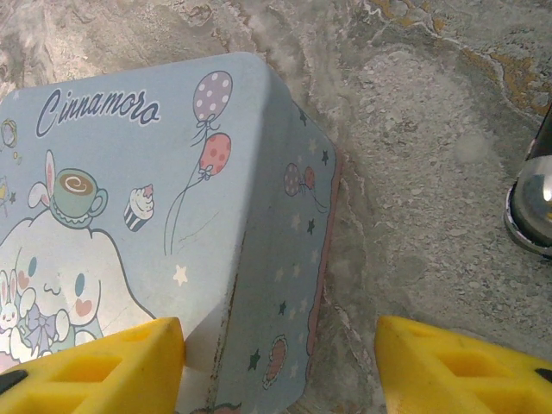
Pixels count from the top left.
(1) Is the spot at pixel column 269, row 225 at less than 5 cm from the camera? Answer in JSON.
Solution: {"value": false}
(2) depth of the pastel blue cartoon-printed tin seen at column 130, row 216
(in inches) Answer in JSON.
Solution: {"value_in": 4.5}
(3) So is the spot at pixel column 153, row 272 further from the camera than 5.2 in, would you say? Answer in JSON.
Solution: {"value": false}
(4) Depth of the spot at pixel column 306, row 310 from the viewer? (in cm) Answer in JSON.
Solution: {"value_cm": 13.9}
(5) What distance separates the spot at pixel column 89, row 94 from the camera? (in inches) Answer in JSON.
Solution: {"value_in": 5.5}
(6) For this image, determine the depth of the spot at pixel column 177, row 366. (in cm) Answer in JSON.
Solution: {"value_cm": 8.9}
